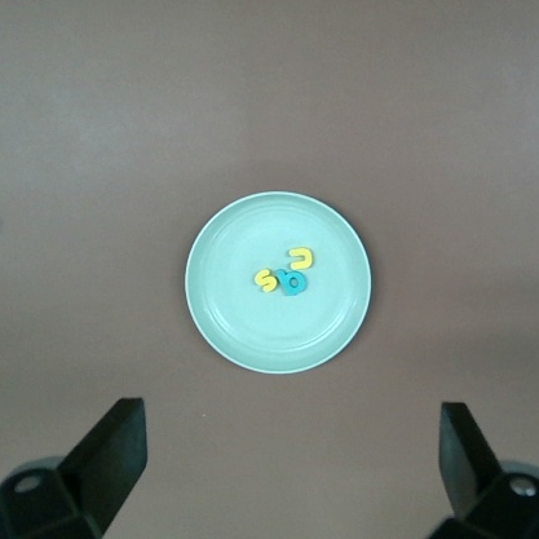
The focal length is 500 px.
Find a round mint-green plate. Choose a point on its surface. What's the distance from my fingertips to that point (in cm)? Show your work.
Where the fingertips would meet: pixel (297, 412), depth ~ 16.4 cm
Round mint-green plate: pixel (273, 331), depth ~ 56.3 cm
Forward = object depth - fingertip depth = 56.3 - 16.4 = 39.9 cm
Right of the fingertips ~ -5.3 cm
Down from the fingertips ~ 5.4 cm
Total distance = sqrt(forward**2 + right**2 + down**2) = sqrt(39.9**2 + (-5.3)**2 + 5.4**2) = 40.6 cm
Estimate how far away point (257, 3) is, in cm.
53.4
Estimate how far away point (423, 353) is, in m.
0.570
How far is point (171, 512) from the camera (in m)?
0.589
